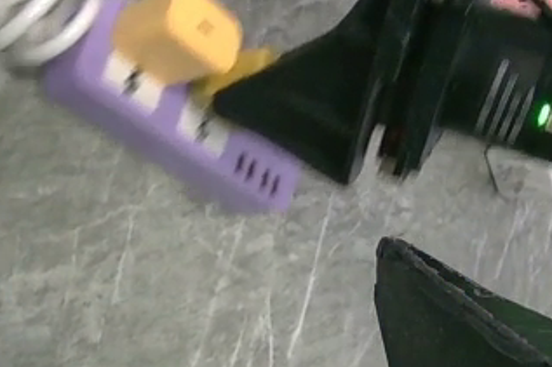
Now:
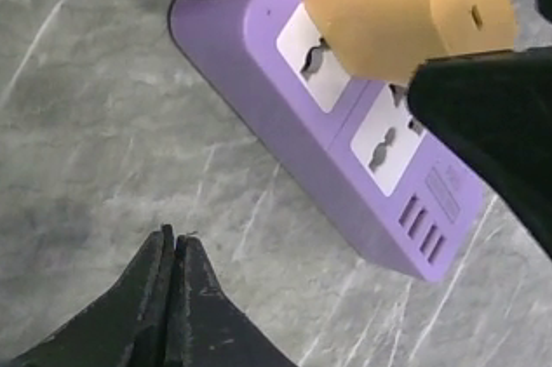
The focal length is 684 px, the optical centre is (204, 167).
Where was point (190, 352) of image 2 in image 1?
on the gripper
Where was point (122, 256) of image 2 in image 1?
[29, 313]
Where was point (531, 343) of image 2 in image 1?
hidden
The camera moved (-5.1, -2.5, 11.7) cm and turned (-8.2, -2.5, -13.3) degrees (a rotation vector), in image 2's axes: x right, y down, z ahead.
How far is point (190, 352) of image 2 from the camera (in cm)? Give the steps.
In image 1: it moves with the camera, so can't triangulate
Depth ≈ 8.2 cm
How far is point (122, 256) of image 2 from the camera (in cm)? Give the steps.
In image 1: (29, 313)
Lens distortion: small
Without the rotation = (29, 313) rotated by (8.2, 2.5, 13.3) degrees = (46, 174)
Disparity in y = 174 - 256 = -82 px
Pixels from centre = 174 - 167 = 7 px
Depth = (focal length · move down - pixels from centre · move ahead) / disparity = (684 · (-2.5) - 7 · 11.7) / (-82) = (-1710 - 81.9) / (-82) = -1791.9 / (-82) = 21.9 cm
